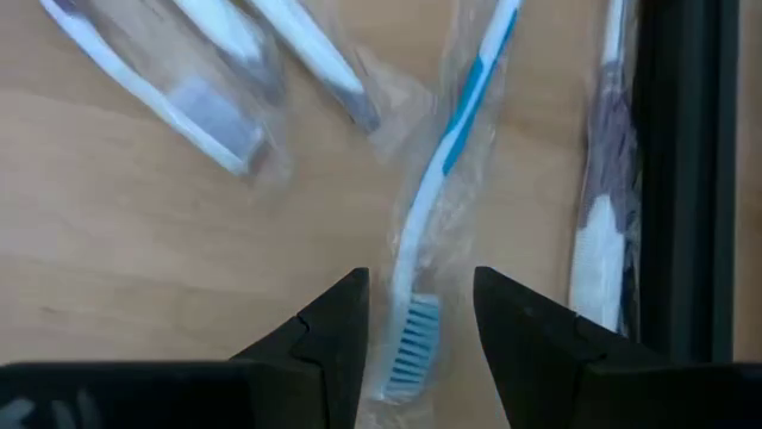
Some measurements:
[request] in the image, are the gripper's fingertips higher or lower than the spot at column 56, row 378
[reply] The gripper's fingertips are higher in the image.
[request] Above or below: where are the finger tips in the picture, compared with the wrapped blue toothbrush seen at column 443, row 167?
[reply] The finger tips appear below the wrapped blue toothbrush seen at column 443, row 167 in the picture.
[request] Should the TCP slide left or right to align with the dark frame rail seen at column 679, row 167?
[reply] The lateral correction needed for the dark frame rail seen at column 679, row 167 is to the right.
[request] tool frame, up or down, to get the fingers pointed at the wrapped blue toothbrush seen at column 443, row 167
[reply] In the end effector's frame, the vertical direction toward the wrapped blue toothbrush seen at column 443, row 167 is up.
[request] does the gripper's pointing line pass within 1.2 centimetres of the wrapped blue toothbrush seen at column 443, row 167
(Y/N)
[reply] N.
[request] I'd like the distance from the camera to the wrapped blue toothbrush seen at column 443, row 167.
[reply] In camera coordinates, the wrapped blue toothbrush seen at column 443, row 167 has a depth of 12.0 centimetres.
